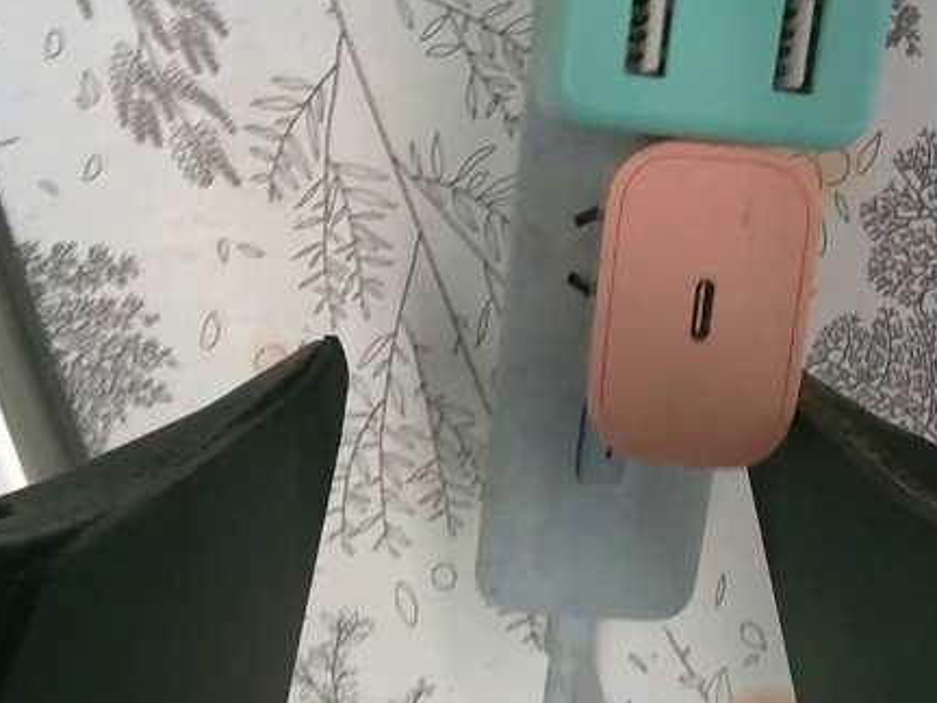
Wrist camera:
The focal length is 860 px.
Suppose the oval-port plug is dragged straight away from the grey power strip. Which way does it move in the camera's view, left or right?
Options: left | right

right

Which direction should the grey power strip be nudged, left or right, to bring it sideways toward the teal charger in the picture?
Options: right | left

right

Suppose the grey power strip and the teal charger were shifted, keeping their distances from the camera, so it looked straight through both. Which would be in front, the teal charger or the grey power strip?
Options: the teal charger | the grey power strip

the teal charger

A time-of-flight sensor at the camera times light round trips. Which gives the shorter round trip: the teal charger or the grey power strip?
Options: the teal charger | the grey power strip

the teal charger

